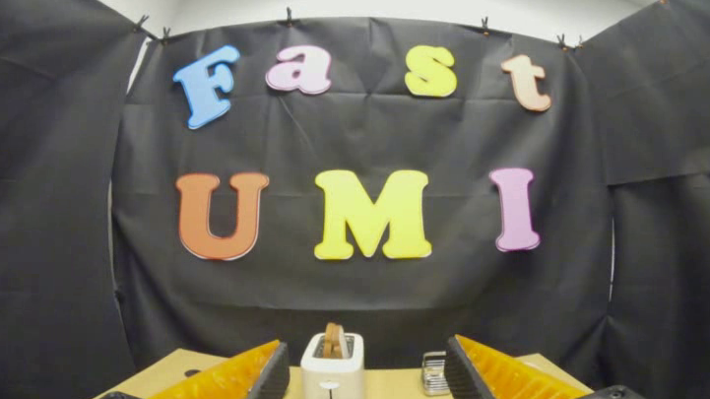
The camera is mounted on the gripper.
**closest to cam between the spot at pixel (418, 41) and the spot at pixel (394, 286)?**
Should be the spot at pixel (394, 286).

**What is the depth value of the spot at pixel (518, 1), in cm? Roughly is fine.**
Around 120 cm.

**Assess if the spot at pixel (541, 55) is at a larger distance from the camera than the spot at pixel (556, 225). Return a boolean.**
true

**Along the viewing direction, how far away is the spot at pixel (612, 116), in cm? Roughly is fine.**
It's about 90 cm away.

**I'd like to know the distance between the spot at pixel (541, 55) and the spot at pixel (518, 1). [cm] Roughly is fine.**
Best guess: 50 cm.

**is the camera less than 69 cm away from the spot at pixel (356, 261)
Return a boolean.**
false

